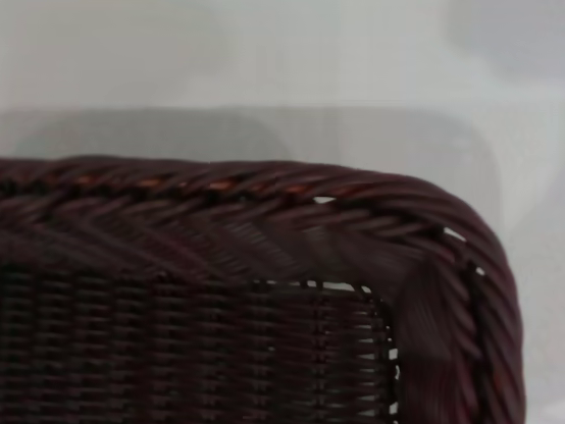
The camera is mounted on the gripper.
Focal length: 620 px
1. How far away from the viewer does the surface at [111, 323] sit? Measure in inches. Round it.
11 in.
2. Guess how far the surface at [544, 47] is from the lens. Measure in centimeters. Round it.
30 cm.
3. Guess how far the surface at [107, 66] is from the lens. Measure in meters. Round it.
0.33 m.
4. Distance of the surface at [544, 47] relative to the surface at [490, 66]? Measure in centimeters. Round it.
3 cm.
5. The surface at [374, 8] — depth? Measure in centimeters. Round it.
31 cm.
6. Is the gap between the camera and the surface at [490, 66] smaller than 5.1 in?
No.
